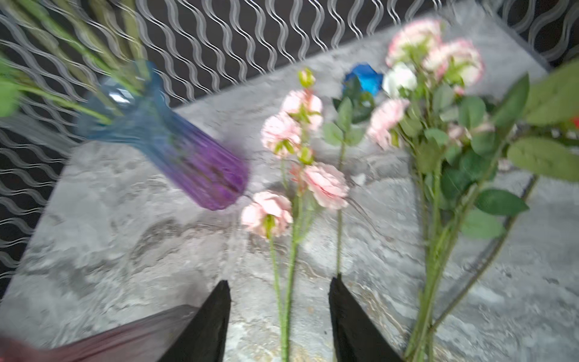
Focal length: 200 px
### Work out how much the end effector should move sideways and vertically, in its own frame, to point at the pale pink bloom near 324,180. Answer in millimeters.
Right by 59 mm; down by 43 mm.

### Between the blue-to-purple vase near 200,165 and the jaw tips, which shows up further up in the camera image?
The blue-to-purple vase near 200,165.

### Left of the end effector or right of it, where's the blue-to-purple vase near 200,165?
Left.

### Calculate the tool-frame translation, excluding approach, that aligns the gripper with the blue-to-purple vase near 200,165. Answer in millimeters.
Left by 124 mm; down by 32 mm.

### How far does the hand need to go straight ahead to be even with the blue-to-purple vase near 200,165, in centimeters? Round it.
Roughly 22 cm.

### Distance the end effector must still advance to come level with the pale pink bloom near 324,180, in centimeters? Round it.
Roughly 19 cm.

